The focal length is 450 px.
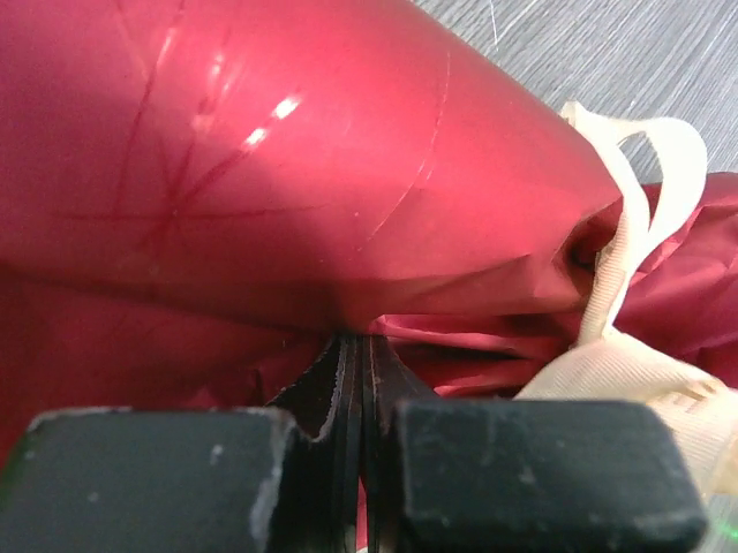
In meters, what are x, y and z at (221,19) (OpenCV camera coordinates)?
(-0.022, -0.039, 0.067)

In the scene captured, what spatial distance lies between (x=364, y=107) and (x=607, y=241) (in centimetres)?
8.5

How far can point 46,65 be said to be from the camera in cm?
6.3

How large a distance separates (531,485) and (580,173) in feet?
0.29

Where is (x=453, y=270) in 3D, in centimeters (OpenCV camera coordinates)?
(1.7, -0.2, 9.4)

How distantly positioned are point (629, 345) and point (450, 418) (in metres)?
0.11

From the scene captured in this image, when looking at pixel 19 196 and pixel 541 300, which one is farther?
pixel 541 300

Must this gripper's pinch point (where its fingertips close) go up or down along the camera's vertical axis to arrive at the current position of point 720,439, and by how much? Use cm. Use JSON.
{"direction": "down", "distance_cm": 2.1}

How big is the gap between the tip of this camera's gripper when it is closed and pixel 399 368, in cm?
4.8

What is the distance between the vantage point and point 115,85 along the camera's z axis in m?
0.07

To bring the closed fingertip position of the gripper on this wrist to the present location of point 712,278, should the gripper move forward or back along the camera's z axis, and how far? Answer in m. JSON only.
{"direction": "forward", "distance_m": 0.022}

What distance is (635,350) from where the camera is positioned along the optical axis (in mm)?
124

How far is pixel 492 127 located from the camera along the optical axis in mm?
89

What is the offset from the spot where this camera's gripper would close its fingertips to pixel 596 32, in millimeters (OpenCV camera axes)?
(108, -132, 57)

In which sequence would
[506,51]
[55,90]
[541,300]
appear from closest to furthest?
[55,90] → [541,300] → [506,51]

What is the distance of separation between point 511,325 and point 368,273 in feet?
0.21

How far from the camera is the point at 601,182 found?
0.349ft

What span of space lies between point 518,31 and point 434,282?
0.463ft

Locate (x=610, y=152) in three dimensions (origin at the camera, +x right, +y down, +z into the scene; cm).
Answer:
(7.0, -3.7, 13.1)

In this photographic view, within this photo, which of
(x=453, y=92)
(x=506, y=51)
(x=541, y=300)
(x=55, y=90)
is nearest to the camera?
(x=55, y=90)

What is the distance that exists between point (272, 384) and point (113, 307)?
0.147 ft

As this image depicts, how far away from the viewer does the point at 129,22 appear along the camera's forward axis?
0.06 metres

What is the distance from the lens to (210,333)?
4.32 inches

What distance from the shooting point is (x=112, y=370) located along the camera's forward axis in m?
0.11

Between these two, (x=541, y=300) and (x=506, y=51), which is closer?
(x=541, y=300)

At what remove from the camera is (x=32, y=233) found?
0.08 meters
